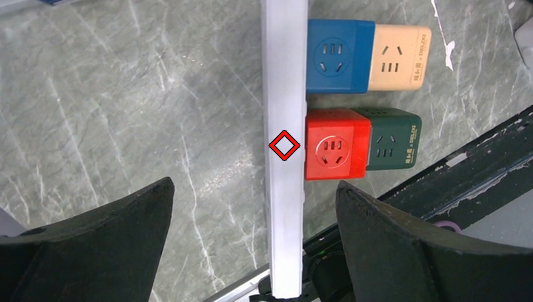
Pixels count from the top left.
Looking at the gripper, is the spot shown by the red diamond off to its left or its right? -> Confirmed: right.
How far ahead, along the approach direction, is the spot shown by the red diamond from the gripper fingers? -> About 6.7 centimetres along the axis.
